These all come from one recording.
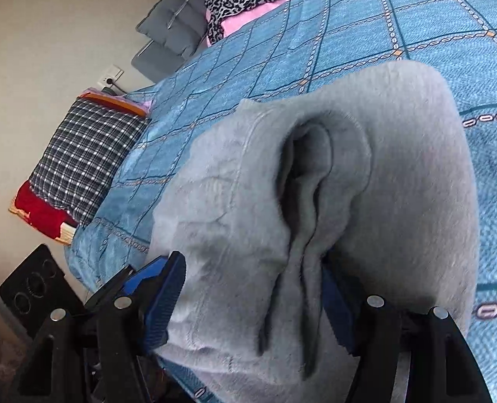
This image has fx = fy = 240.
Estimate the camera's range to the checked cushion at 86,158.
About 67.8 centimeters
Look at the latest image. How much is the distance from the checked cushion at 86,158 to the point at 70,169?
About 6.9 centimeters
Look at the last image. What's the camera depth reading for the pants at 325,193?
About 11.7 centimeters
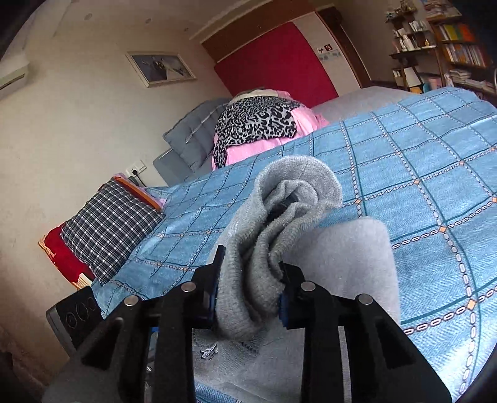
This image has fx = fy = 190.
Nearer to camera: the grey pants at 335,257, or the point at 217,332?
The point at 217,332
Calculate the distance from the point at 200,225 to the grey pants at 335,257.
About 47.6 centimeters
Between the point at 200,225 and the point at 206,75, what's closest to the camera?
The point at 200,225
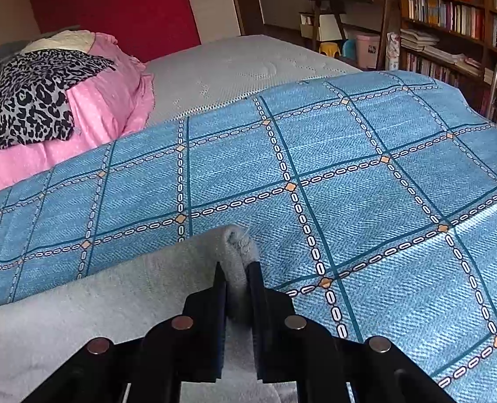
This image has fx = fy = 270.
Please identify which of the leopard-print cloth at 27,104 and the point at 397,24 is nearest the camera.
The leopard-print cloth at 27,104
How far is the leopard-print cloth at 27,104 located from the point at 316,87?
About 86.5 centimeters
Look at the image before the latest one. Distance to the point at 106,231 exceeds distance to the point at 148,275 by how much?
About 16.9 centimeters
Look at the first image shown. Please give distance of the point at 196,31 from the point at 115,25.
About 60.7 centimeters
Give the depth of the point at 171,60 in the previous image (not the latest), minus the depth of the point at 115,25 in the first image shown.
90.2 centimeters
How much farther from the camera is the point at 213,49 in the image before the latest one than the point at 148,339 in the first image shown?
296.6 centimeters
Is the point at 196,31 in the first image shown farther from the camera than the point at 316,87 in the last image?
Yes
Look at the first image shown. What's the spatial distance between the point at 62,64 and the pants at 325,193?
About 157.7 centimeters
